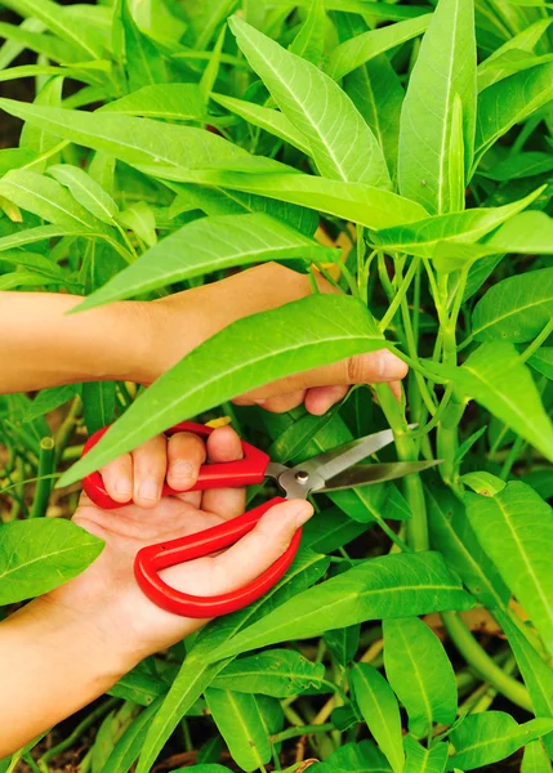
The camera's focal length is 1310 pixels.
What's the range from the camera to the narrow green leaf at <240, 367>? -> Around 56.6 cm.
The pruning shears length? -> Around 18.2 cm.
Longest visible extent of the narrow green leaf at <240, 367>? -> Around 15.3 cm.
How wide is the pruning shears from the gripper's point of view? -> Around 9.7 cm.
